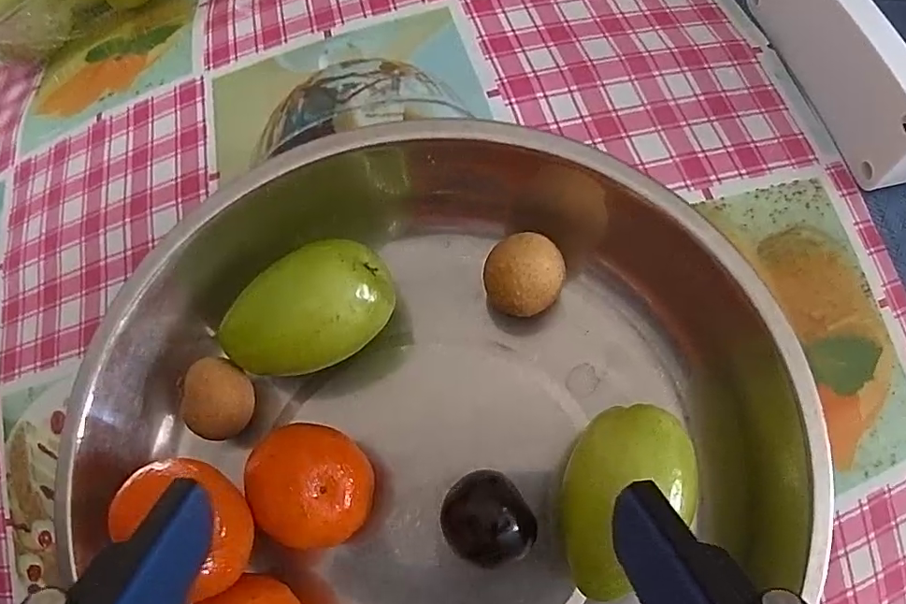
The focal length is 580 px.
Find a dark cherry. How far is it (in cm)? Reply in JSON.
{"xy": [488, 521], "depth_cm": 14.6}
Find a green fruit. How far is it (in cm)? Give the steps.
Location: (322, 301)
Edge pixels: (231, 360), (384, 264)
Apparent span = √((384 − 231)² + (360 − 264)²) = 181 px
Physical span ≈ 5.6 cm
Depth = focal length × physical span / apparent span = 580 × 5.6 / 181 = 17.9 cm
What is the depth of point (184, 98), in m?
0.24
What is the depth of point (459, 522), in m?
0.15
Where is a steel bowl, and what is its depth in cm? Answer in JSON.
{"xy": [665, 318], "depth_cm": 16.9}
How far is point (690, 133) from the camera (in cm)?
19.7
